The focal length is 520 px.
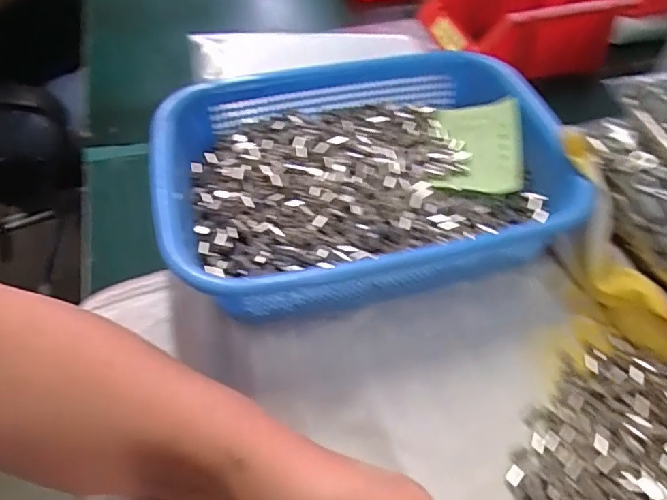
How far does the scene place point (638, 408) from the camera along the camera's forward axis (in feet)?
0.99

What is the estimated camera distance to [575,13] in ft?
1.48

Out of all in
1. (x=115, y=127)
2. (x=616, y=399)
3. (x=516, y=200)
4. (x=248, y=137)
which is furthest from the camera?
(x=115, y=127)

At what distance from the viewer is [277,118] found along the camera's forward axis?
17.01 inches

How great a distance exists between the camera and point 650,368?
31.8cm

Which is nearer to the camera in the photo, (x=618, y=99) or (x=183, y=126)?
(x=618, y=99)

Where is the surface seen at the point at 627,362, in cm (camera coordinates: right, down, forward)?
(19.0, 7.3, 32.5)

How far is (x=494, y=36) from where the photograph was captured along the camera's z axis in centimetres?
45.6

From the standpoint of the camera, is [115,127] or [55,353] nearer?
[55,353]

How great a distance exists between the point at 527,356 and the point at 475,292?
2.24 inches

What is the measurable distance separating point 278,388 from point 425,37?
416mm

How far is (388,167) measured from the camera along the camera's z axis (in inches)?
15.26

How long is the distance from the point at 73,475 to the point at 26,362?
0.06m

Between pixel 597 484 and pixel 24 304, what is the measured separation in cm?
33.7

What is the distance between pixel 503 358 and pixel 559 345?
0.04 metres

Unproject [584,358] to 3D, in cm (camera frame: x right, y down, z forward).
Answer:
(16.7, 7.2, 33.4)

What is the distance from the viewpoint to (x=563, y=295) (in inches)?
14.37

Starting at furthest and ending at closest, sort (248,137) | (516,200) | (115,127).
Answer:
(115,127), (248,137), (516,200)

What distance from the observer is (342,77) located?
0.43 m

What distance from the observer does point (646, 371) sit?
31.8 centimetres

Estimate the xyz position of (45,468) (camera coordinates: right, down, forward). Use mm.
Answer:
(-145, 110, 274)

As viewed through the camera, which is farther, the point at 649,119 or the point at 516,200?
the point at 516,200

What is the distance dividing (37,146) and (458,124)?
74.7cm
